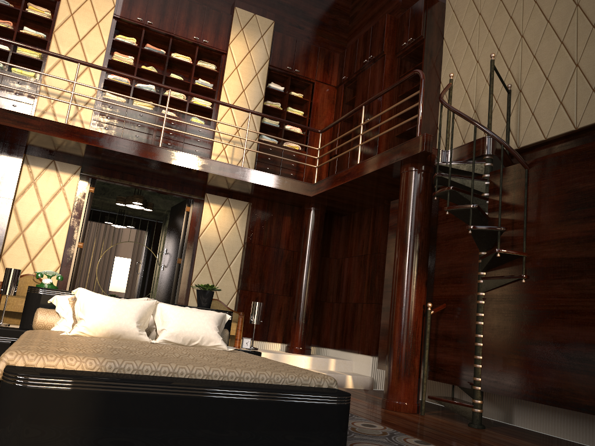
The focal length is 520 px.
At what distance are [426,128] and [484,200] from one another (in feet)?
6.34

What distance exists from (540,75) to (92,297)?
4.29 m

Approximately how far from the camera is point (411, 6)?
7.03 metres

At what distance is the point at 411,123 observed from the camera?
21.6 ft

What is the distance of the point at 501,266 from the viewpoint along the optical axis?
4052 millimetres

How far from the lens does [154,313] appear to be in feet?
11.4

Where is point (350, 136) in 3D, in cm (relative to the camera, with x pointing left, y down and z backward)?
(-76, -123, -732)

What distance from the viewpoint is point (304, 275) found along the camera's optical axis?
655 cm

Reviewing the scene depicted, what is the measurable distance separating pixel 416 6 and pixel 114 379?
5.99 metres

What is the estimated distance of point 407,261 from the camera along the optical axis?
15.1ft

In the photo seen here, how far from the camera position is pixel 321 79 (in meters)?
7.63

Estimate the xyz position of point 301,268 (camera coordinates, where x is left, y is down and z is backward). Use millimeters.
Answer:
(-48, 576, -6592)

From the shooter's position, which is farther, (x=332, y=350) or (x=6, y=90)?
(x=332, y=350)

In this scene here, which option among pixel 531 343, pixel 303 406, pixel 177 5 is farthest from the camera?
pixel 177 5

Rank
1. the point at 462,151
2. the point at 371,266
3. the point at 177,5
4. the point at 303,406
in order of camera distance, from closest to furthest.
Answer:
the point at 303,406 → the point at 462,151 → the point at 371,266 → the point at 177,5

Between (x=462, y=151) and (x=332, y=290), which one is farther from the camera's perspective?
(x=332, y=290)

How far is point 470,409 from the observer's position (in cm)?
403

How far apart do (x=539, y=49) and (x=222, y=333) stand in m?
3.89

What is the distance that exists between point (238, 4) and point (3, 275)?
4.63 meters

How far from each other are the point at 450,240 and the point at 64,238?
13.8 feet

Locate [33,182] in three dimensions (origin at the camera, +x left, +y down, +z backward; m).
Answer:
(2.97, -0.45, -5.80)

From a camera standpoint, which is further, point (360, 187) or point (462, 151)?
point (360, 187)

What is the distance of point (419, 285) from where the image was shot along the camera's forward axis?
14.9 feet
